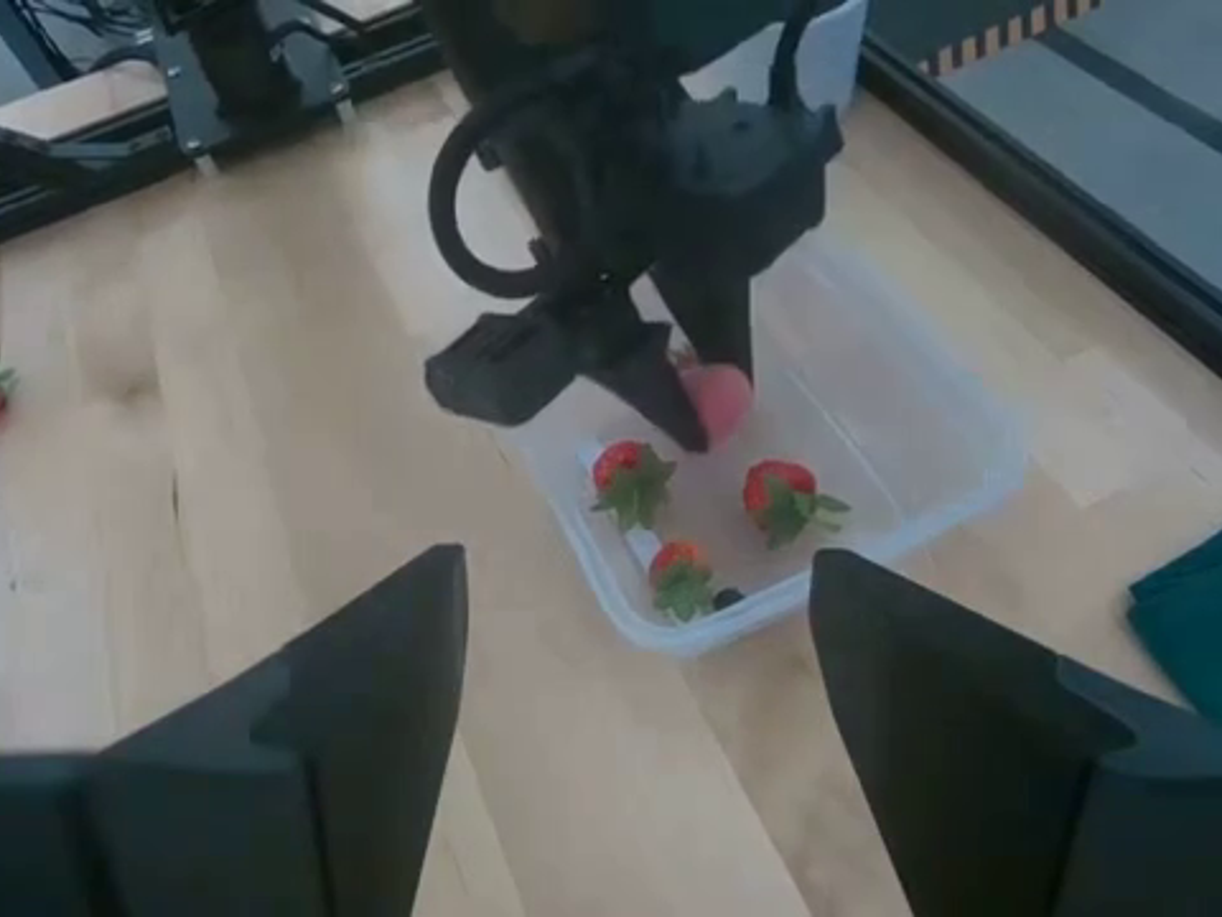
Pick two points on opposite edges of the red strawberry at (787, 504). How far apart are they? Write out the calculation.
Real size ≈ 3.0 cm
Endpoints: (764, 530), (813, 478)
Size in the image = sqrt((813 - 764)^2 + (530 - 478)^2) = 71 px
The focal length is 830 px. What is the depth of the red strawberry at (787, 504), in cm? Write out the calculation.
Distance from the camera = focal length * real size / size in the image = 830 * 3.0 / 71 = 35.1 cm
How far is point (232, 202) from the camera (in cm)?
56.7
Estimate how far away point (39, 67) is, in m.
1.52
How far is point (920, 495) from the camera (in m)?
0.35
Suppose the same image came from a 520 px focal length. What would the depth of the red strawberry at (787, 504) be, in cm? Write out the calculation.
Distance from the camera = focal length * real size / size in the image = 520 * 3.0 / 71 = 22.0 cm
